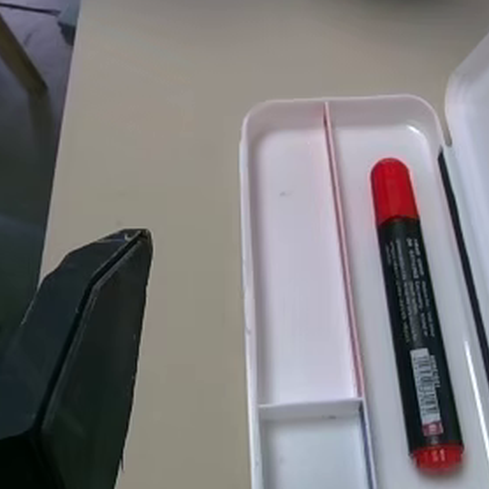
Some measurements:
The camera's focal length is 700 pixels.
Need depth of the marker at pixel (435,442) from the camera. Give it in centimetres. 22.5
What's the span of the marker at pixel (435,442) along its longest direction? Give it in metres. 0.124
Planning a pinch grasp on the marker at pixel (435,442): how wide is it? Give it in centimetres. 1.6
